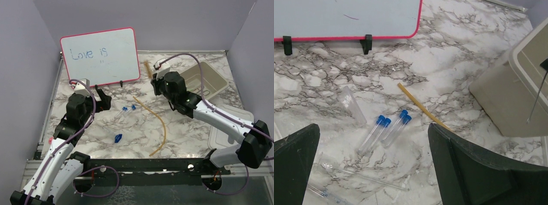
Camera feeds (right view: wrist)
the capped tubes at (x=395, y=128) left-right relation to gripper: right
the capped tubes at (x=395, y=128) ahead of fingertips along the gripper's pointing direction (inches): 5
